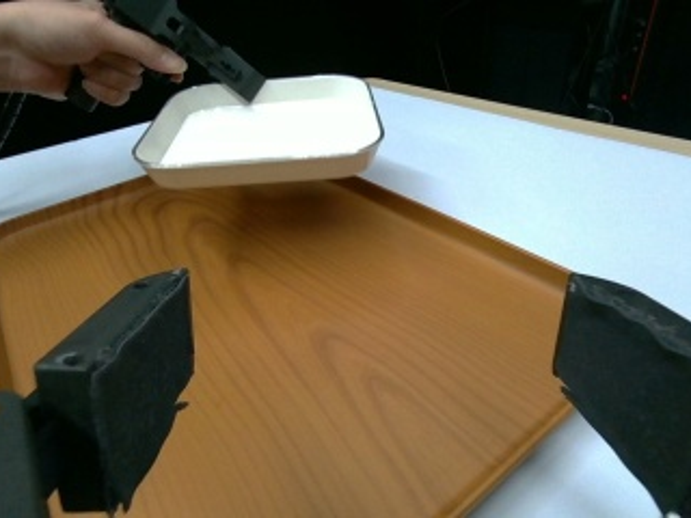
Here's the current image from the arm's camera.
**Question:** Guess how far point (x=61, y=411) is from the lens. [millimeters]
**Answer:** 62

**Question:** What's the as-the-crow-flies distance from point (x=61, y=160) to point (x=316, y=143) in millimeters?
**Answer:** 365

**Question:** For my depth test, please say which of point (x=109, y=365) and point (x=316, y=143) is the farther object.
**Answer:** point (x=316, y=143)

**Question:** Is point (x=579, y=35) or point (x=80, y=165) the nearer one?
**Answer:** point (x=80, y=165)

